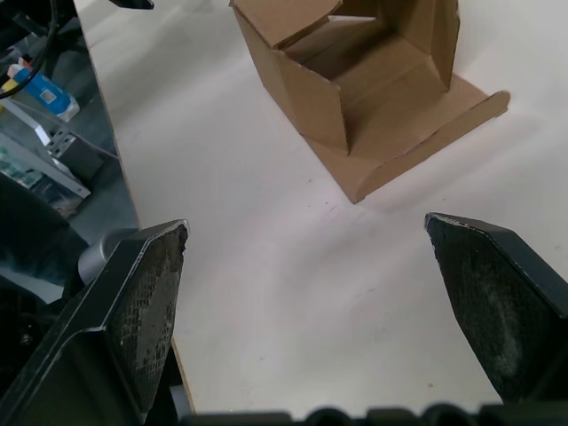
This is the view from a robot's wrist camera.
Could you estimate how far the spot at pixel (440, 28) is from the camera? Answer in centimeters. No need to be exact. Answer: 19 cm or so.
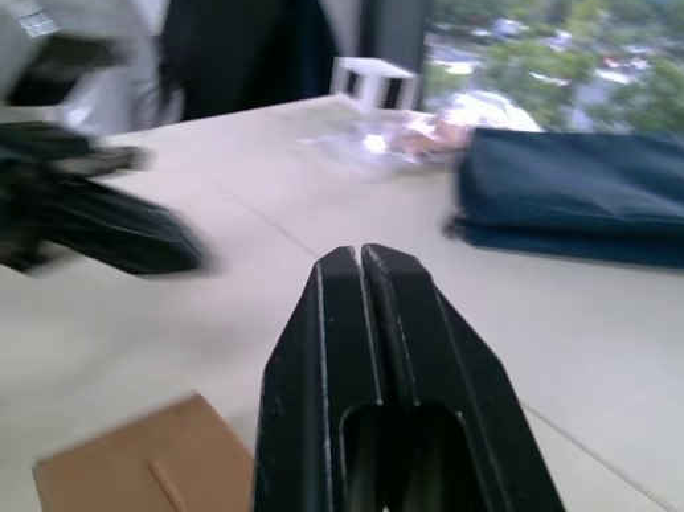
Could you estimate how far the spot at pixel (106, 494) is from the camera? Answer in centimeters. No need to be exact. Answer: 17 cm or so.
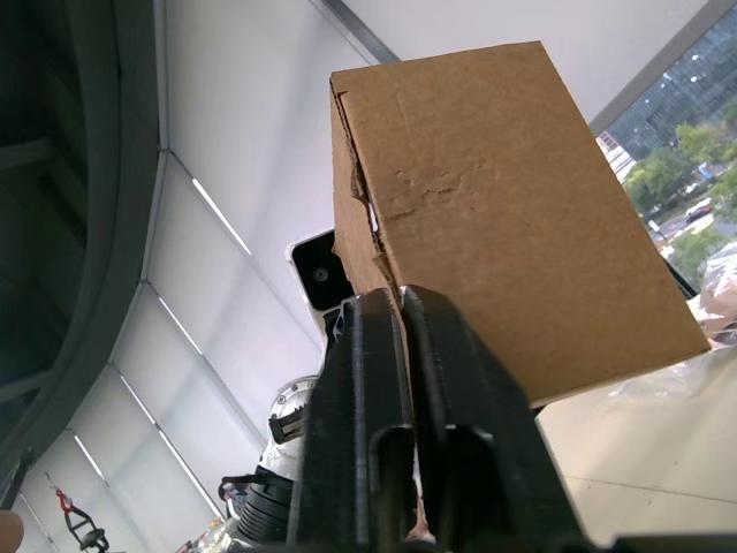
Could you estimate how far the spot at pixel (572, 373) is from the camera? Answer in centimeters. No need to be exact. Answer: 10 cm or so.
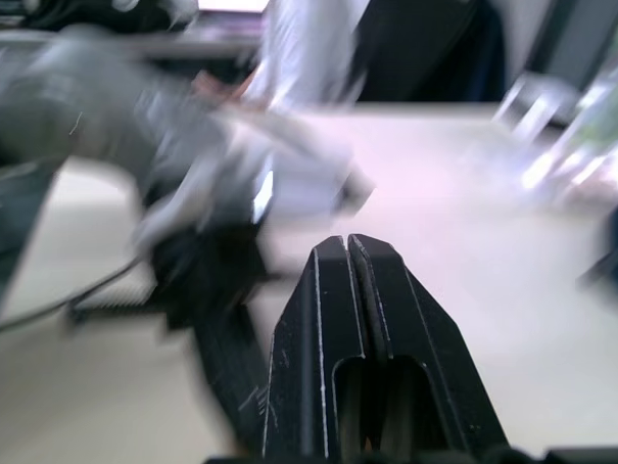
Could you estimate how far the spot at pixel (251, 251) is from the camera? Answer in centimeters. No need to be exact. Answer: 21 cm or so.
